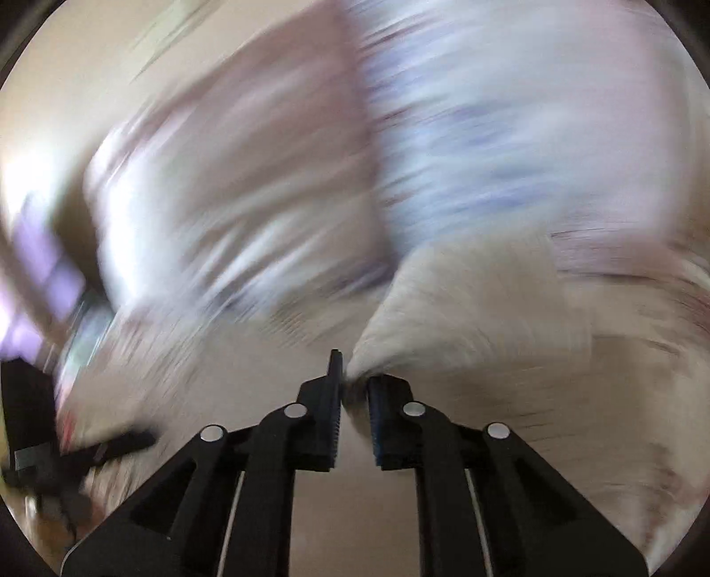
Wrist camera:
Please report how much more distance separates the camera from the point at 297,328 than from the point at 471,181. (in centimetres)
7.2

Please report how much more distance separates the camera from the point at 134,289 than from the point at 305,284. (in centimetres)
6.3

The point at 535,193: less than 13 centimetres from camera?
No.

Report the depth value at the point at 214,96. (in centimetres)
20.6

Please estimate how far the point at 471,181 lies from the point at 556,225. (in centimetres)
10.1

Report the point-to-point distance between the point at 214,96 and the point at 305,284. (in centimetres)
23.6

Report the depth value at the point at 556,225. (in centimetres)
21.6

